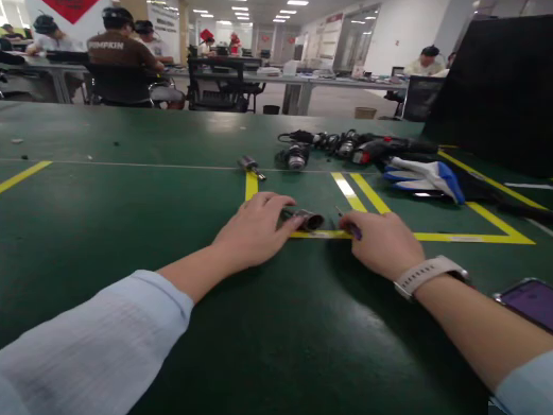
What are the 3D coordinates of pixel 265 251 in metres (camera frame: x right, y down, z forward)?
(-0.013, 0.059, 0.352)

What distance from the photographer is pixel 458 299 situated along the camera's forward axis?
11.93 inches

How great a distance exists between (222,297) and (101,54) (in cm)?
278.9

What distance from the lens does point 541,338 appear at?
0.896ft

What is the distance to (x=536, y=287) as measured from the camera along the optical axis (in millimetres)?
388

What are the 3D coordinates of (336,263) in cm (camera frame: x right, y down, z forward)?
(6.7, 8.2, 39.1)

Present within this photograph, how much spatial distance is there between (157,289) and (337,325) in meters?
0.16

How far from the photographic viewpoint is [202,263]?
1.024ft

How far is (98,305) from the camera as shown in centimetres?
24.0

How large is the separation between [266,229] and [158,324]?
0.504ft

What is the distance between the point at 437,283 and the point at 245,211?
0.21 m

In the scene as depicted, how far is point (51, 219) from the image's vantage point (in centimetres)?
122.8

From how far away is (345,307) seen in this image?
330 mm

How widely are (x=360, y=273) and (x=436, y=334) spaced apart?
95 mm

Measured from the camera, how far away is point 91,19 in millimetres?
4868

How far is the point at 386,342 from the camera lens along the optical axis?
299mm

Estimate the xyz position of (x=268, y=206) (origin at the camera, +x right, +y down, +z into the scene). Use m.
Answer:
(-0.011, -0.003, 0.386)
